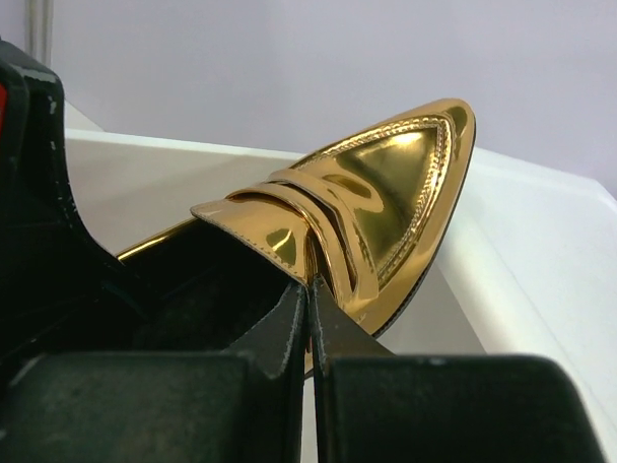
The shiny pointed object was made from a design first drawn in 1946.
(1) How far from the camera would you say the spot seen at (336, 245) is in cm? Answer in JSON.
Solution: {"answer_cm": 14.3}
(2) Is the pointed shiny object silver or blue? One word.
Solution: Gold
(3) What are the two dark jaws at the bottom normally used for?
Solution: Gripping objects
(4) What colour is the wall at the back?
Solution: Pale greyish white
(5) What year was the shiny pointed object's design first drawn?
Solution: 1946
